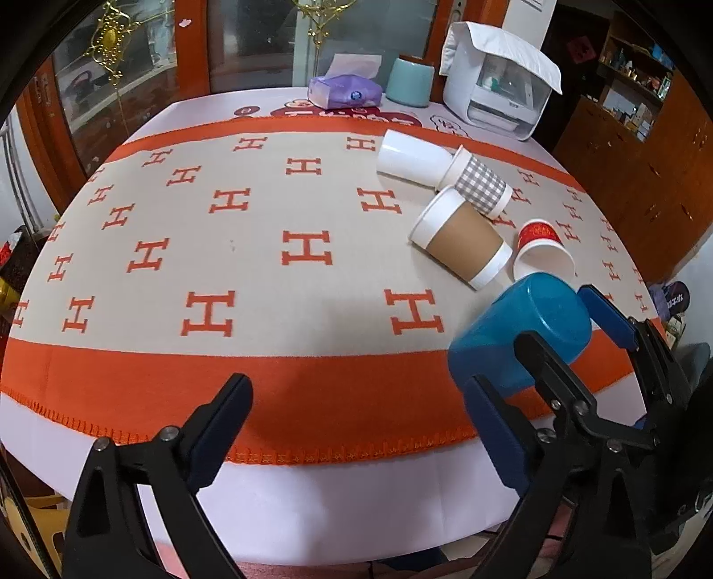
Which is further into the scene, pixel (335, 156) or pixel (263, 189)?
pixel (335, 156)
What's the distance to pixel (322, 107) from the camera position, in cm? Just the number.
45.6
Please determine how far apart pixel (322, 107) and pixel (411, 471) are. Report lengths in cm. Just the number.
60.3
